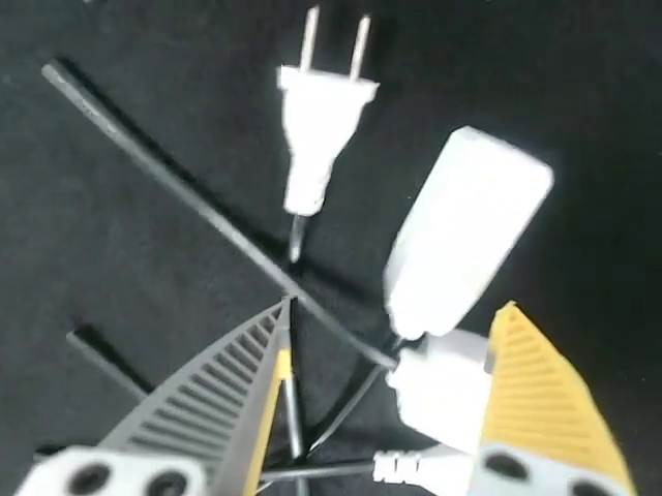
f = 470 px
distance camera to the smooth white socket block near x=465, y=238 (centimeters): 12.4
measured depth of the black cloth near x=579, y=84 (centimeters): 12.7
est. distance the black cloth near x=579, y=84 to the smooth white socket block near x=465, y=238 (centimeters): 5.2
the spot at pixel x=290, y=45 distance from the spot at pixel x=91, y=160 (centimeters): 6.9
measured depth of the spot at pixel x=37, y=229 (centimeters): 15.1
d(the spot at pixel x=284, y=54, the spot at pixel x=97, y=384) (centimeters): 13.0
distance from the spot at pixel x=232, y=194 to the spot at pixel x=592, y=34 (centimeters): 10.8
